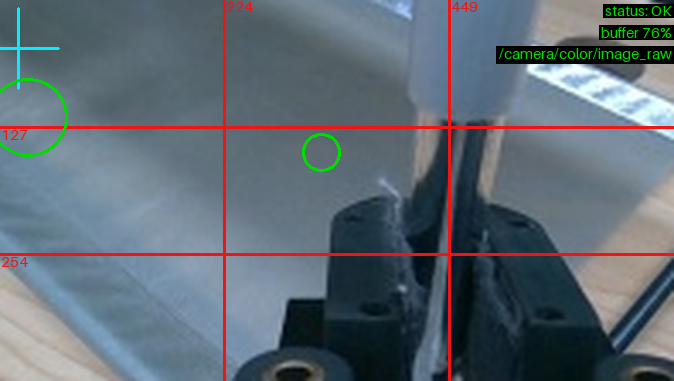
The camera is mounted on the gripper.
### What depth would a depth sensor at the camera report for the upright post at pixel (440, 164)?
9.0 centimetres.

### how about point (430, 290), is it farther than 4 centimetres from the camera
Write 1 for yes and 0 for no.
1

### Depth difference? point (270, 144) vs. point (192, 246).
4.7 centimetres.

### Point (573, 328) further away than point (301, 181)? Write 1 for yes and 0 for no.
0

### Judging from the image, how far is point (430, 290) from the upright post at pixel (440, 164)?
1.8 centimetres.

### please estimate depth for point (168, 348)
25.0 centimetres.

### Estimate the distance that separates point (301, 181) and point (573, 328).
24.3 centimetres.

